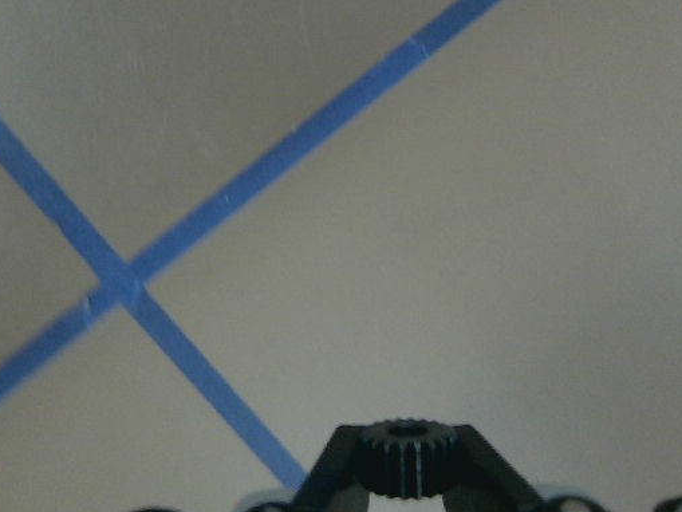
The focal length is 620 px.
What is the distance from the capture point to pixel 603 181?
247 millimetres

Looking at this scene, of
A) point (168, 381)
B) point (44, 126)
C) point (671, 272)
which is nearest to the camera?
point (44, 126)

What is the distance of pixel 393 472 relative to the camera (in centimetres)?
13.1

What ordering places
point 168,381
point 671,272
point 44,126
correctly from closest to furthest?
point 44,126
point 168,381
point 671,272

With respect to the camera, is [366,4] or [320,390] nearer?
[366,4]

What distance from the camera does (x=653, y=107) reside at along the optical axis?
0.245m

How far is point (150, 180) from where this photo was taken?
0.221m

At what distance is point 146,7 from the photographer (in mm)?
212

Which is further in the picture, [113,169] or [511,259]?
[511,259]

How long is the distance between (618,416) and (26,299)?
0.239m

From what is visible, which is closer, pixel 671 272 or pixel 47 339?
pixel 47 339

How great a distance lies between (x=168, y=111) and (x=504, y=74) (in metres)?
0.125

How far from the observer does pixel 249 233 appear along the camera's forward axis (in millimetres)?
230

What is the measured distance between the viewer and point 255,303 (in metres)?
0.234

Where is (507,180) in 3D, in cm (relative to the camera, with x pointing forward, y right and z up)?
(24.1, 6.5, 3.0)

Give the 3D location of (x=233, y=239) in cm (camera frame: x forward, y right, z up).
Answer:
(22.9, -3.9, 0.6)

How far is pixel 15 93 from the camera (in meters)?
0.210

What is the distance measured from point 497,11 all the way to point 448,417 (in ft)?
0.524

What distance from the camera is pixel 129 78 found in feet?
0.704

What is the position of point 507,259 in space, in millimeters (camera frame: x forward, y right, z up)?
(246, 66, -1)

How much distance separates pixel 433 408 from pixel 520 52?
5.63 inches

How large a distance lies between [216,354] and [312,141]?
87 mm
